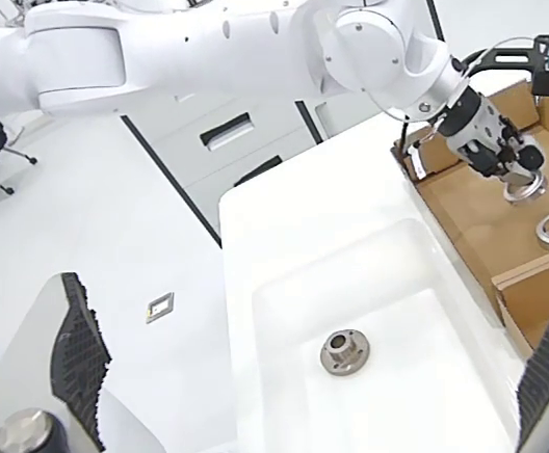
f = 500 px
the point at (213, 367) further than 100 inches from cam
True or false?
false
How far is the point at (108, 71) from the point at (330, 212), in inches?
roughly 14.7 inches
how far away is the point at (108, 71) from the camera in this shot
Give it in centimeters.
roughly 49.6 centimeters
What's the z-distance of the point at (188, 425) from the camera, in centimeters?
roughly 148.0 centimeters
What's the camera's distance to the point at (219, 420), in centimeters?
roughly 143.8 centimeters
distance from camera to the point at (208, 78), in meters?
roughly 0.489 meters
